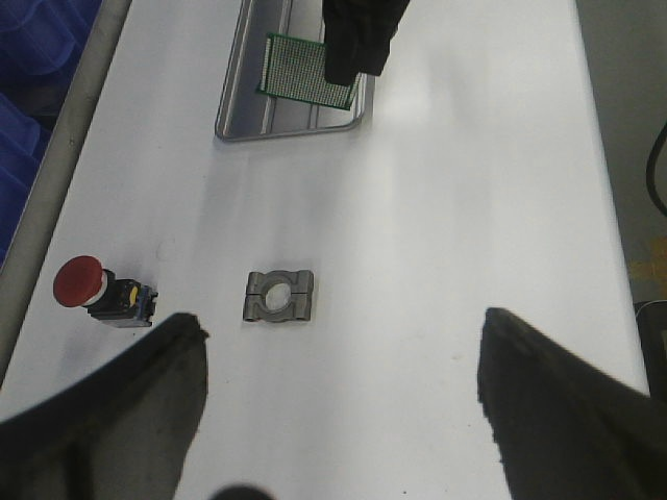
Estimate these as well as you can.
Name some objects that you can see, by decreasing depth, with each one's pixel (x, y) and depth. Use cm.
1. gray metal tray: [244, 114], 49.2 cm
2. blue plastic bin: [32, 34], 48.5 cm
3. blue plastic bin: [23, 143], 46.9 cm
4. gray metal clamp: [298, 307], 38.1 cm
5. red push button switch: [78, 280], 36.1 cm

